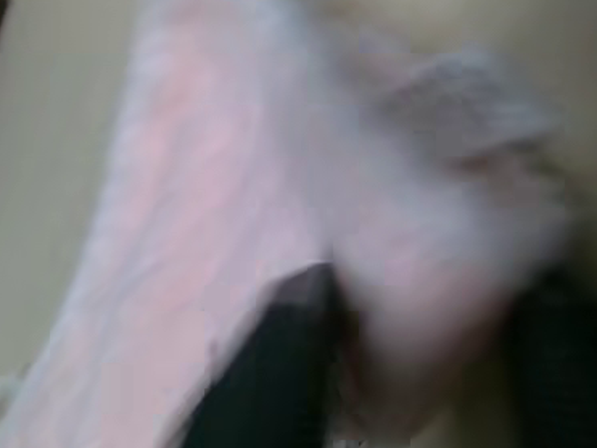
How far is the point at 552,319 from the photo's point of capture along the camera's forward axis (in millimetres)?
67

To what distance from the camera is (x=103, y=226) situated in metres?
0.181

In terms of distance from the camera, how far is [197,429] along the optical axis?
0.069m

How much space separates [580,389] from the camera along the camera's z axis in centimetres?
6.2

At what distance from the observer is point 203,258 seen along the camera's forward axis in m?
0.141

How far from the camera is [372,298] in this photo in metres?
0.077

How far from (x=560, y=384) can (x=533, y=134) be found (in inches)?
1.33

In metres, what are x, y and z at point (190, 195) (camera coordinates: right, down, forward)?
(-0.024, -0.006, 0.148)

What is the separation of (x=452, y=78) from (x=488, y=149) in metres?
0.016

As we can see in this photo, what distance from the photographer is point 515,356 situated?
0.221ft

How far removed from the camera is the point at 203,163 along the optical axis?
0.145m

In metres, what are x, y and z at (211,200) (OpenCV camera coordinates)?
(-0.019, -0.005, 0.140)

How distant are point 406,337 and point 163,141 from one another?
4.14 inches

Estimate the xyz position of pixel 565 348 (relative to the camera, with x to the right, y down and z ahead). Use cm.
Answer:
(2.8, 1.3, 6.5)

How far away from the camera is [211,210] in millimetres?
140
